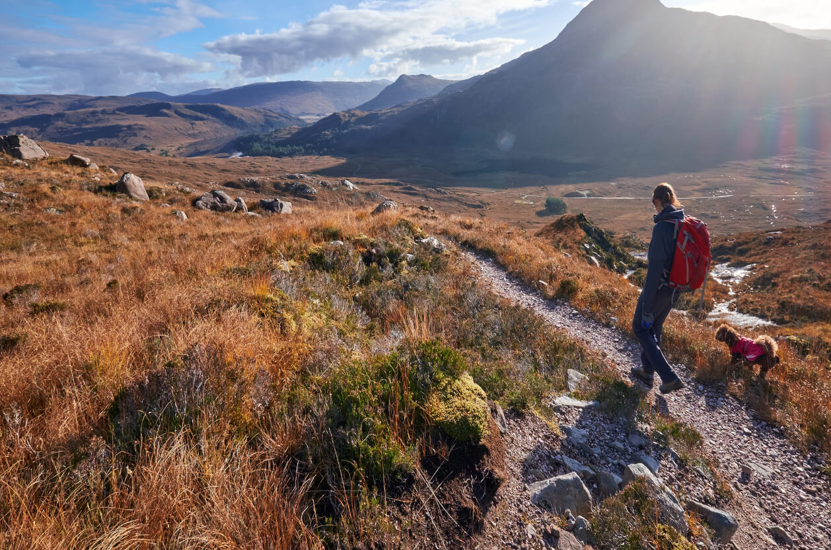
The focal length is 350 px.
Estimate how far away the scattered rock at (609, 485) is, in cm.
298.2
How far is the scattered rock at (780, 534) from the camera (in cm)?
291.2
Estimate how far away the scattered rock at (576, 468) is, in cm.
312.9
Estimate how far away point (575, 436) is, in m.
3.577
